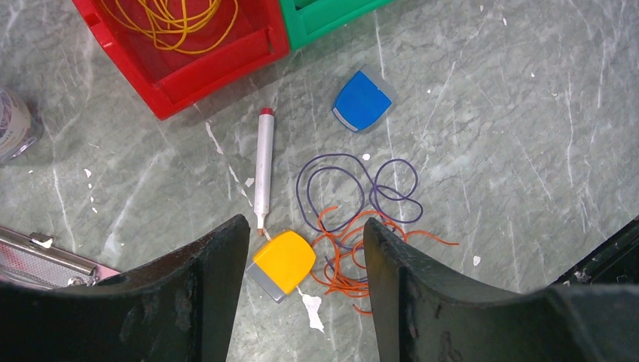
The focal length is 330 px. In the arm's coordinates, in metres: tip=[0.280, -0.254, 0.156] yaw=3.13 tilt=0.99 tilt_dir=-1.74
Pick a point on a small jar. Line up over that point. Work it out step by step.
Small jar: at (20, 127)
Going straight down, the gripper lands at: (274, 216)
Gap right in the image ≈ -0.186 m
Gap up in the image ≈ 0.063 m
Image right, in the arm's axes = (cos(yaw), sin(yaw)) = (cos(3.13), sin(3.13)) = (-1.000, 0.012)
Image up, in the arm's axes = (-sin(yaw), cos(yaw)) = (-0.012, -1.000)
Move = gap right × image right + gap up × image up = -0.186 × (-1.000, 0.012) + 0.063 × (-0.012, -1.000) = (0.185, -0.065) m
New position = tip + move = (0.280, -0.254) + (0.185, -0.065) = (0.465, -0.319) m
Distance to move = √(0.185² + (-0.065)²) = 0.196 m
Lined up to begin with (within 0.02 m)? 0.196 ≥ 0.02, so no
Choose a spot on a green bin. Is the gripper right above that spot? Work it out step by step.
Green bin: at (313, 16)
Going straight down, the gripper lands at: (274, 216)
Gap right in the image ≈ 0.023 m
Gap up in the image ≈ 0.161 m
Image right, in the arm's axes = (cos(yaw), sin(yaw)) = (cos(3.13), sin(3.13)) = (-1.000, 0.012)
Image up, in the arm's axes = (-sin(yaw), cos(yaw)) = (-0.012, -1.000)
Move = gap right × image right + gap up × image up = 0.023 × (-1.000, 0.012) + 0.161 × (-0.012, -1.000) = (-0.025, -0.161) m
New position = tip + move = (0.280, -0.254) + (-0.025, -0.161) = (0.255, -0.415) m
Distance to move = √((-0.025)² + (-0.161)²) = 0.163 m
Lined up (within 0.02 m)? 0.163 ≥ 0.02, so no
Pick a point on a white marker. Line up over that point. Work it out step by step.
White marker: at (267, 120)
Going straight down, the gripper lands at: (274, 216)
Gap right in the image ≈ -0.010 m
Gap up in the image ≈ 0.084 m
Image right, in the arm's axes = (cos(yaw), sin(yaw)) = (cos(3.13), sin(3.13)) = (-1.000, 0.012)
Image up, in the arm's axes = (-sin(yaw), cos(yaw)) = (-0.012, -1.000)
Move = gap right × image right + gap up × image up = -0.010 × (-1.000, 0.012) + 0.084 × (-0.012, -1.000) = (0.009, -0.084) m
New position = tip + move = (0.280, -0.254) + (0.009, -0.084) = (0.289, -0.338) m
Distance to move = √(0.009² + (-0.084)²) = 0.084 m
Lined up to begin with (within 0.02 m)? 0.084 ≥ 0.02, so no
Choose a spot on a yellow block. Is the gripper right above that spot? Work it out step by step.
Yellow block: at (285, 259)
Going straight down, the gripper lands at: (274, 216)
Gap right in the image ≈ 0.007 m
Gap up in the image ≈ -0.036 m
Image right, in the arm's axes = (cos(yaw), sin(yaw)) = (cos(3.13), sin(3.13)) = (-1.000, 0.012)
Image up, in the arm's axes = (-sin(yaw), cos(yaw)) = (-0.012, -1.000)
Move = gap right × image right + gap up × image up = 0.007 × (-1.000, 0.012) + (-0.036) × (-0.012, -1.000) = (-0.007, 0.036) m
New position = tip + move = (0.280, -0.254) + (-0.007, 0.036) = (0.273, -0.218) m
Distance to move = √((-0.007)² + 0.036²) = 0.037 m
Lined up (within 0.02 m)? 0.037 ≥ 0.02, so no
